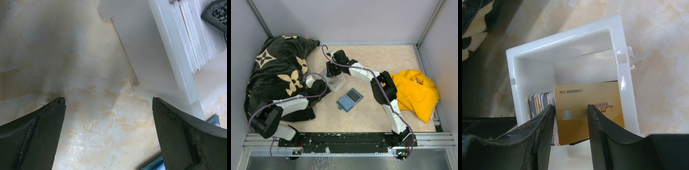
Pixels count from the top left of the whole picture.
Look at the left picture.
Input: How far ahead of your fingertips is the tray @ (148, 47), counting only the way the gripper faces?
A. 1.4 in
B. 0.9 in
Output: B. 0.9 in
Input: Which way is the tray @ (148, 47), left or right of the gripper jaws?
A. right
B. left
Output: A. right
